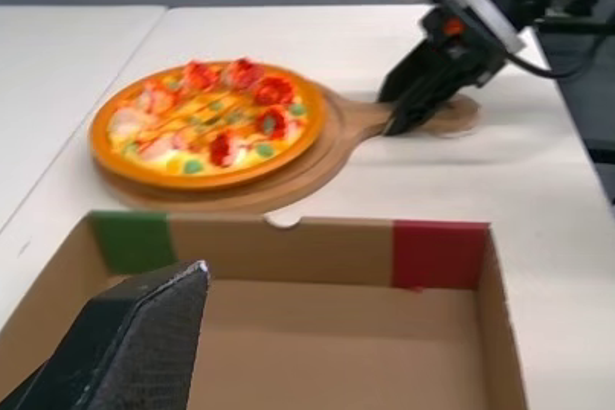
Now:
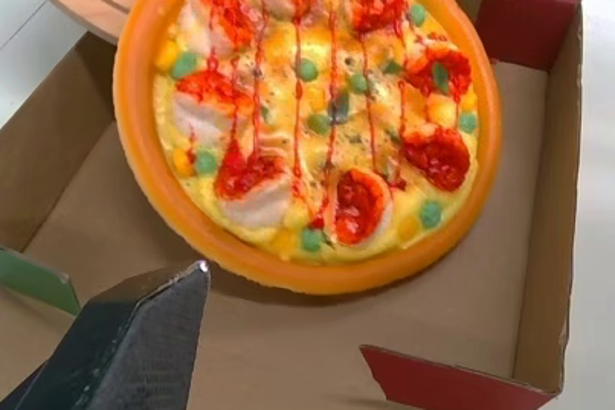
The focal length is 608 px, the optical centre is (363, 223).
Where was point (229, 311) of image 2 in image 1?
out of view
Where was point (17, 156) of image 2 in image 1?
out of view
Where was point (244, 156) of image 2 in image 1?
out of view
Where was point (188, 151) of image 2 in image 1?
out of view
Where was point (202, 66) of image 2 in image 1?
out of view
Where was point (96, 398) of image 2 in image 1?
on the gripper
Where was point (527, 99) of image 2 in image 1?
[460, 328]
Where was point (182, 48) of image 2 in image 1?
hidden
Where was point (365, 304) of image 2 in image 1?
out of view
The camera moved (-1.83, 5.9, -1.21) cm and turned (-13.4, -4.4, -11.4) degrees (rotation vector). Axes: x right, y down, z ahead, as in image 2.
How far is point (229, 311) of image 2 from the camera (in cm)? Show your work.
Match in image 1: out of view, so can't triangulate
Depth by eye ≈ 24.3 cm
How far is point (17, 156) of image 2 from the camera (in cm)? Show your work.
Match in image 1: out of view, so can't triangulate
Depth by eye ≈ 24.4 cm
